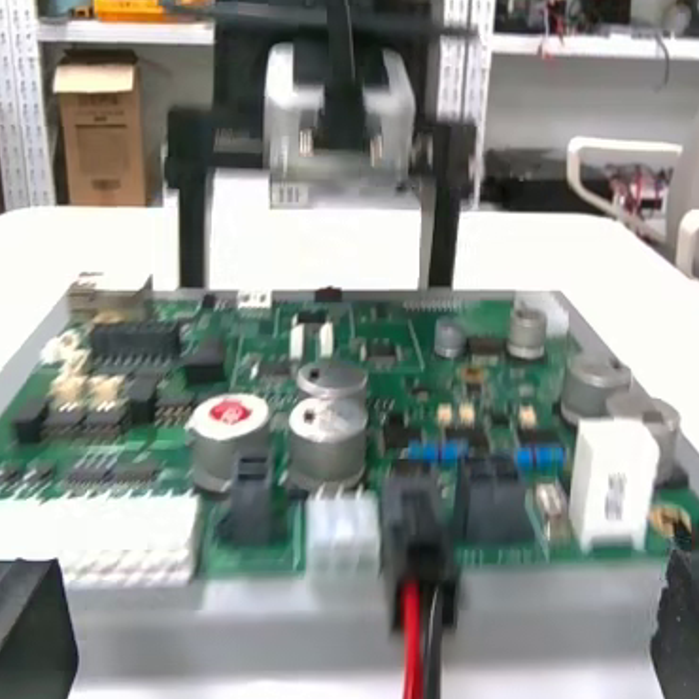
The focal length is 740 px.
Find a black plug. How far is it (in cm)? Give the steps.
Position in the image: (416, 539)
Edge pixels: (381, 553), (453, 548)
Apparent size = √((453 − 381)² + (553 − 548)²) = 72 px
True size ≈ 1.5 cm
Depth = focal length × true size ÷ apparent size = 740 × 1.5 ÷ 72 = 15.4 cm
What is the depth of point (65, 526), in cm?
15.6
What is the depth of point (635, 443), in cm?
16.6
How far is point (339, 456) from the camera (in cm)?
18.1
